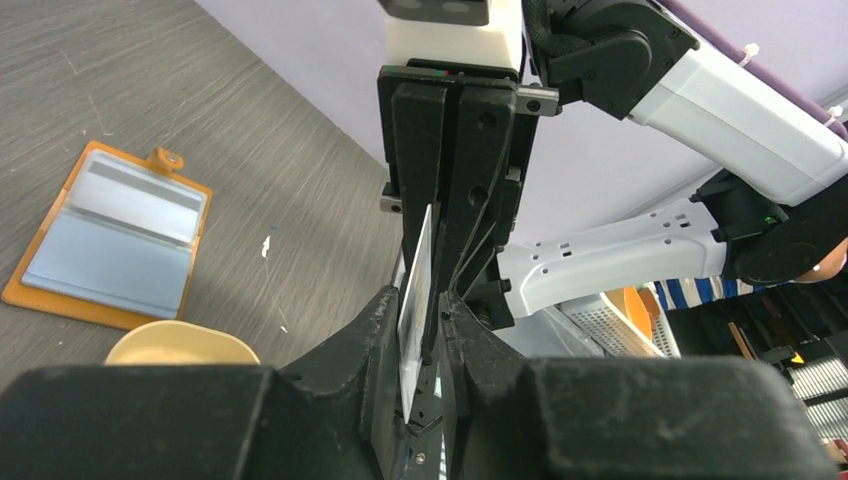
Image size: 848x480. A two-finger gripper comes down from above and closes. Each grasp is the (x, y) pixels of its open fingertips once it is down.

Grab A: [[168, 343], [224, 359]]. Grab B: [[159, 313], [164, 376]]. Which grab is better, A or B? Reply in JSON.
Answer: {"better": "B", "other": "too_narrow"}

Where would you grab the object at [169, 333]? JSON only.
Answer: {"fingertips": [[166, 312], [170, 377]]}

